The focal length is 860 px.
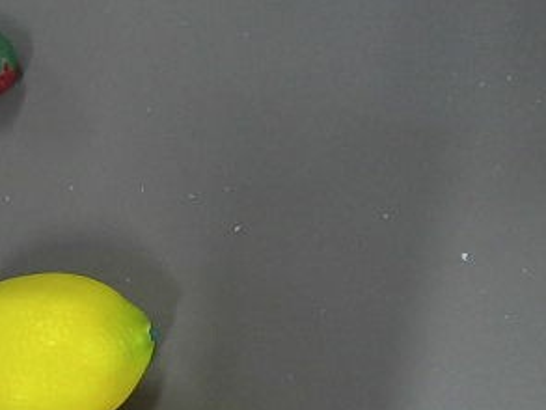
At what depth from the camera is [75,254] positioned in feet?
1.283

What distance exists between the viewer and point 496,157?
348mm

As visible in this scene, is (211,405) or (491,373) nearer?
(491,373)

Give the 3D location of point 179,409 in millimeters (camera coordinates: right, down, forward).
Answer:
(-41, 89, 376)

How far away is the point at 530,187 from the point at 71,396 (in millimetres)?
199

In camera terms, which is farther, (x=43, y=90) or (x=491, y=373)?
(x=43, y=90)

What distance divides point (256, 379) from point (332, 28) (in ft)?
0.499

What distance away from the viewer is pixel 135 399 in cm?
38.2

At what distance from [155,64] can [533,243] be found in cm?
17.9

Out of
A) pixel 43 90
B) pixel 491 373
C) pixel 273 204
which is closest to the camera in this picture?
pixel 491 373

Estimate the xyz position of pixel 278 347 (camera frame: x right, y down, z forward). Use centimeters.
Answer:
(0.2, 6.1, 36.7)

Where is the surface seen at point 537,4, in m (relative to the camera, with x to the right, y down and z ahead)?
(0.107, -0.081, 0.346)

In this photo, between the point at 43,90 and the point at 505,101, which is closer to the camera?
the point at 505,101

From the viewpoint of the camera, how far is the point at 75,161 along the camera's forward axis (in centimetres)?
39.3

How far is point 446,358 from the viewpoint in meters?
0.349

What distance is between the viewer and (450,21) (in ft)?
1.164

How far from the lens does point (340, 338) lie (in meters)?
0.360

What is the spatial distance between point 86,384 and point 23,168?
0.113 metres

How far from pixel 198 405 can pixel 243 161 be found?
4.23 inches

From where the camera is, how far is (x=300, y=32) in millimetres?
370

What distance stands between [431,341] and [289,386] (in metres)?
0.064

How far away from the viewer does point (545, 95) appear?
344 mm

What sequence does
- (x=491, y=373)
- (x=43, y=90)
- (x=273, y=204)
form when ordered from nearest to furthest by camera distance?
1. (x=491, y=373)
2. (x=273, y=204)
3. (x=43, y=90)
